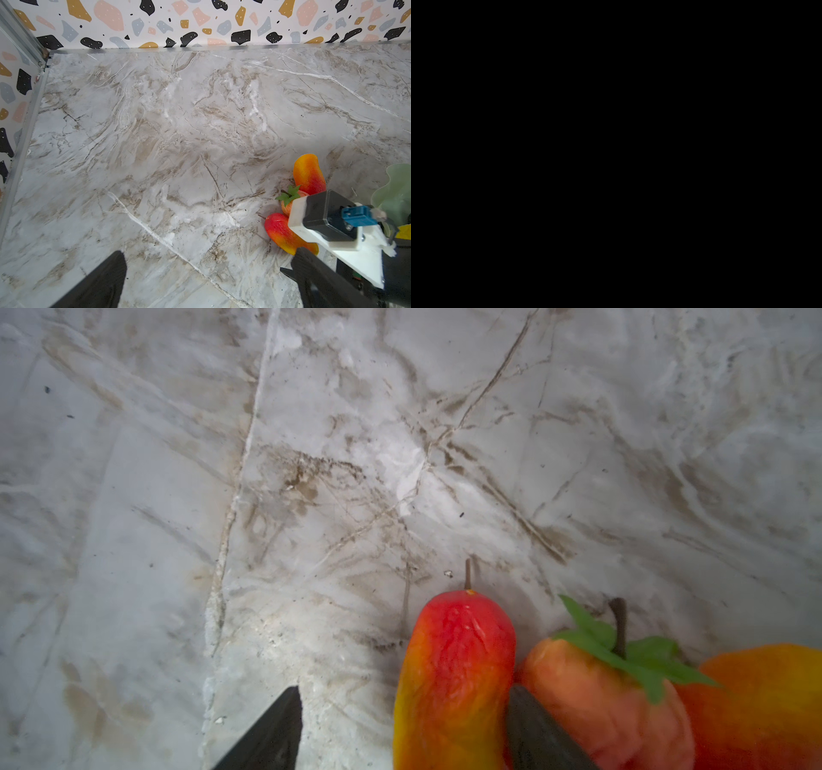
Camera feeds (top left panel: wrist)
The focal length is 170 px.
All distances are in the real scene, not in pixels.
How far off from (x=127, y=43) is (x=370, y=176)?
2.112 ft

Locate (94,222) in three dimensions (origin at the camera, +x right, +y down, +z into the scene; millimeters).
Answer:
(-183, 107, 286)

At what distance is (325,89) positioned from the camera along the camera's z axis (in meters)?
0.436

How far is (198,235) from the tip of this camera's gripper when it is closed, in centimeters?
20.8

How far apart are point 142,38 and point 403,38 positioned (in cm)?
81.0

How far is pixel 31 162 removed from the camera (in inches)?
12.75

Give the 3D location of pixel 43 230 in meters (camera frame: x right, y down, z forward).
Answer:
(-0.259, 0.116, 0.278)

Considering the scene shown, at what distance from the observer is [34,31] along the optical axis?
42.5cm

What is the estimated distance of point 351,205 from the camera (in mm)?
146

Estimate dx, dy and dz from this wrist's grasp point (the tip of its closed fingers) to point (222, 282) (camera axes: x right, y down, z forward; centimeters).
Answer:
(2.5, 13.2, 16.8)

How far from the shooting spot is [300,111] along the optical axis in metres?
0.403

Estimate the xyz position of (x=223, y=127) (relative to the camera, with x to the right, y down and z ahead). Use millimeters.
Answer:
(39, -53, 375)

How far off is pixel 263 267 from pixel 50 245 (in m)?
0.339

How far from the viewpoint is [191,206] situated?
0.999 ft

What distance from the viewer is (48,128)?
13.94 inches

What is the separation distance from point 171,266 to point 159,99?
0.312m

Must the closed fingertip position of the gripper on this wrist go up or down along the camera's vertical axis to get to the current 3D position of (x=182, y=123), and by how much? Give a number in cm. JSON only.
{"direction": "up", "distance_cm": 11.5}

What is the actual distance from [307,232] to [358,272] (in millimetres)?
60

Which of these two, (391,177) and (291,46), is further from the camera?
(291,46)

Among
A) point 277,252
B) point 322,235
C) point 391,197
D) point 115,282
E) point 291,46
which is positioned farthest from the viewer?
point 291,46

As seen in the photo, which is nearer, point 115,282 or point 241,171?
point 115,282

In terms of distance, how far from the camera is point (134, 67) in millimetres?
434

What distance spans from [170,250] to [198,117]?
9.82 inches

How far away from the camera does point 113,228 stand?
0.284 m

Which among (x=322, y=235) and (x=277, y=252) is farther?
(x=277, y=252)

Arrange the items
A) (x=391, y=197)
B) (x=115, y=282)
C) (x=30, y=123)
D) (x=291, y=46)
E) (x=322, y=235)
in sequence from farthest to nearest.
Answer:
(x=291, y=46) > (x=30, y=123) > (x=391, y=197) > (x=322, y=235) > (x=115, y=282)

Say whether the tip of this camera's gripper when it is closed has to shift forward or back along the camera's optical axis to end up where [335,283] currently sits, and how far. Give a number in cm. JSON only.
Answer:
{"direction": "back", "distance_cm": 2.7}
